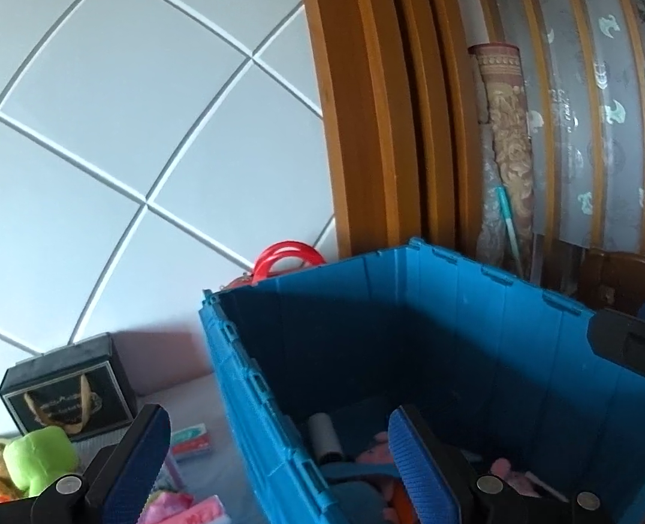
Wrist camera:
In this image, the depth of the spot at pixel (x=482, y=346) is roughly 53.9 cm.
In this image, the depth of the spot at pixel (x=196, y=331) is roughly 84.5 cm.
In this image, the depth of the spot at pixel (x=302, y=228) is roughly 93.9 cm.
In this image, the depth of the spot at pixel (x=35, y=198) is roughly 59.1 cm.
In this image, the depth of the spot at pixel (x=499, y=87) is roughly 105.3 cm.
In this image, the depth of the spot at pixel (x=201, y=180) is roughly 78.4 cm.
